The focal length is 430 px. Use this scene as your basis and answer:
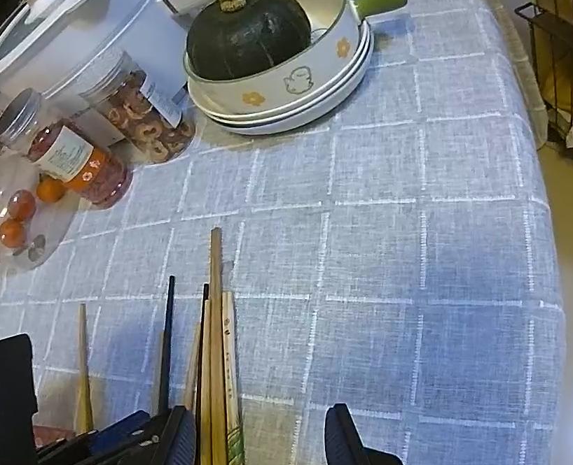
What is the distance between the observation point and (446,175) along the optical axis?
292 mm

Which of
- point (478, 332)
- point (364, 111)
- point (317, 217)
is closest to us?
point (478, 332)

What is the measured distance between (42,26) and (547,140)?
0.640 metres

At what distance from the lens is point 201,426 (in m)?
0.270

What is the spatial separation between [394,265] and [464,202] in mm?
67

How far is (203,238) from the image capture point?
357mm

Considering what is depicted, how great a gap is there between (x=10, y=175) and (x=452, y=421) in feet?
1.575

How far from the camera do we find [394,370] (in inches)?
9.70

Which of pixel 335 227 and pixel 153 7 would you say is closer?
pixel 335 227

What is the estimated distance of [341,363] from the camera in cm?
26.2

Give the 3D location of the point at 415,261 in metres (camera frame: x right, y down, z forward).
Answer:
(0.084, 0.017, 0.274)

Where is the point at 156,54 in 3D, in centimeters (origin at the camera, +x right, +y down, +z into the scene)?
(-12.9, -19.0, 40.7)

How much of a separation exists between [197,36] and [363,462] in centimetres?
33.3

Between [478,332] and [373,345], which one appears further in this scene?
[373,345]

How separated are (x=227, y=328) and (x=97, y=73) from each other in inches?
10.07

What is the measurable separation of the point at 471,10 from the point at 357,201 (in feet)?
0.804

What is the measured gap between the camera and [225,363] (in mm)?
289

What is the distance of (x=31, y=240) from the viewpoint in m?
0.479

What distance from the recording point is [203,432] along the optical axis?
267mm

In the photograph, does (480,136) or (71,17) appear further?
(71,17)

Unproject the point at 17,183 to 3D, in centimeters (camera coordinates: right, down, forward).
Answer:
(-30.0, -6.9, 41.9)

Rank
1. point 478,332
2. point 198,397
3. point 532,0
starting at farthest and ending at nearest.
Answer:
point 532,0, point 198,397, point 478,332

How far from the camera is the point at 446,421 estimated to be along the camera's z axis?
0.719ft
